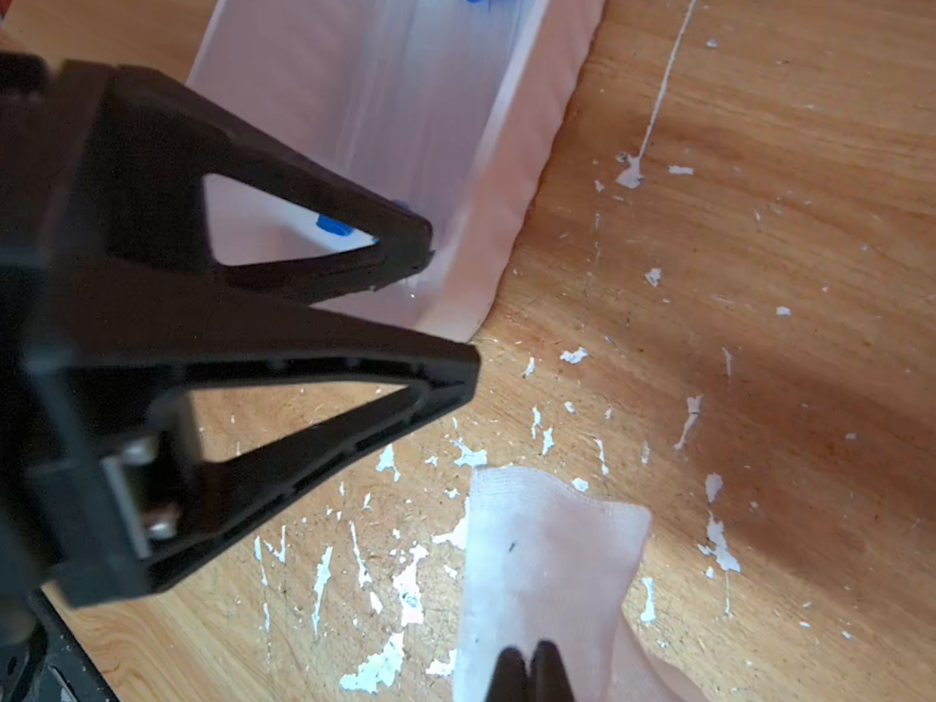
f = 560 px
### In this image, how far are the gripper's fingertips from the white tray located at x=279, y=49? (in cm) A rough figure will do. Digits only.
29

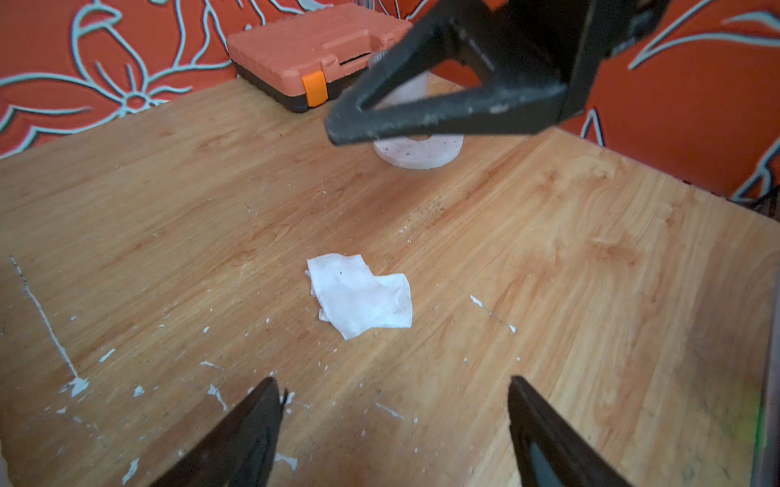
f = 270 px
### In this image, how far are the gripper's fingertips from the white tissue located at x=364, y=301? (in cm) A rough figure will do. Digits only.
13

